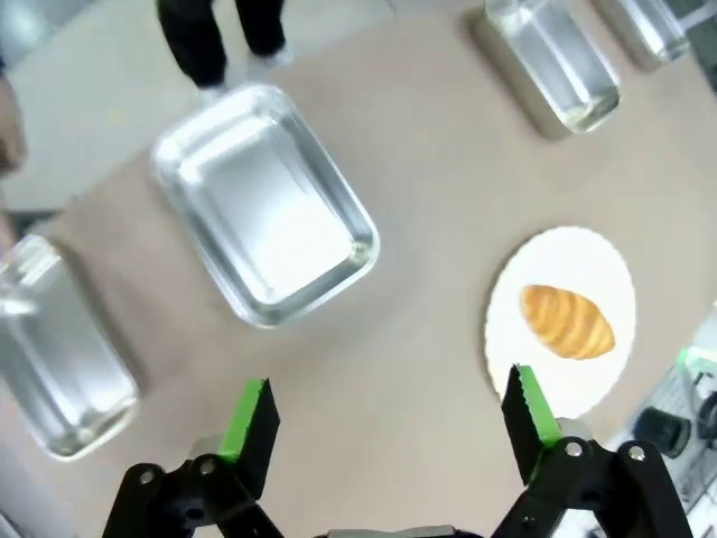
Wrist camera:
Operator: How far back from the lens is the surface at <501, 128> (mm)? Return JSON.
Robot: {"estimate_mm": 407}
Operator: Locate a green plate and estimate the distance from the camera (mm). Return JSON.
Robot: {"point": null, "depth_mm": null}
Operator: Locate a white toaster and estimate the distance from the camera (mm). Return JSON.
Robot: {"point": null, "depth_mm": null}
